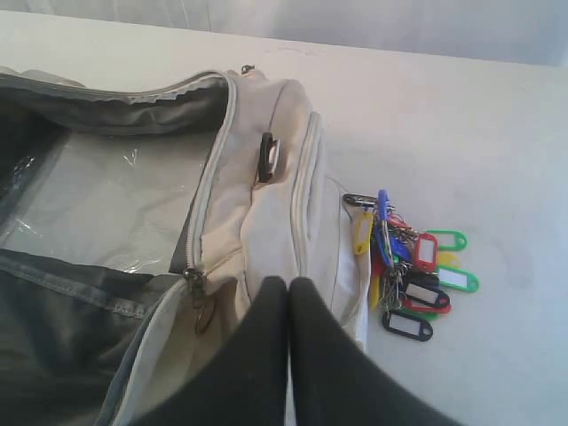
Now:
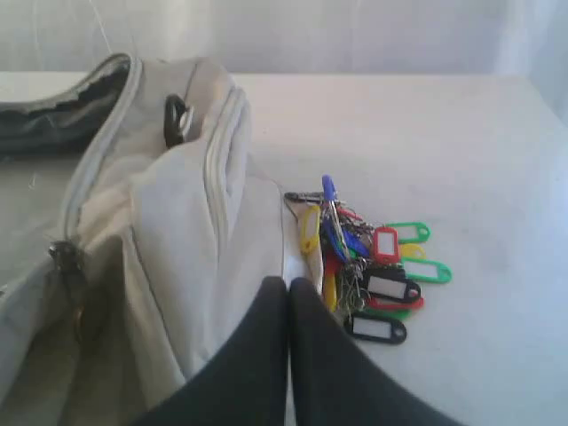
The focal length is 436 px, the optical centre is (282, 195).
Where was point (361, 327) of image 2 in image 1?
[396, 323]
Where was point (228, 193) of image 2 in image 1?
[309, 236]
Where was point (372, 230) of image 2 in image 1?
[416, 237]
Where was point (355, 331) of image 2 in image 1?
[390, 326]
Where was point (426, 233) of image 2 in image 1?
[463, 243]
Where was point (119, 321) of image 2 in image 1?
[220, 317]
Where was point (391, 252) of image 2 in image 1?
[430, 260]
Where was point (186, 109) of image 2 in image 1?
[274, 142]
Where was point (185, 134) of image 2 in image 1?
[273, 171]
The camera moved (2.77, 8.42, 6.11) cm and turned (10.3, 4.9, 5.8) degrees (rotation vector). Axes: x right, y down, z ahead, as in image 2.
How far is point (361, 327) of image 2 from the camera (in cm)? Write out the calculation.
In image 1: (396, 323)
Lens distortion: small
Without the rotation = (396, 323) rotated by (-10.3, -4.9, -5.8) degrees = (380, 399)
Disparity in y = 399 - 327 = 72 px
Pixels from centre = 399 - 195 = 204 px
Depth = (focal length * move down - pixels from centre * move ahead) / disparity = (436 * 8.42 - 204 * 6.11) / 72 = (3671.12 - 1246.44) / 72 = 2424.68 / 72 = 33.7 cm
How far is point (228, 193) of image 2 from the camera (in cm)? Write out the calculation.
In image 1: (309, 236)
Lens distortion: small
Without the rotation = (309, 236) rotated by (-10.3, -4.9, -5.8) degrees = (280, 316)
Disparity in y = 316 - 193 = 123 px
Pixels from centre = 316 - 195 = 121 px
Depth = (focal length * move down - pixels from centre * move ahead) / disparity = (436 * 8.42 - 121 * 6.11) / 123 = (3671.12 - 739.31) / 123 = 2931.81 / 123 = 23.8 cm
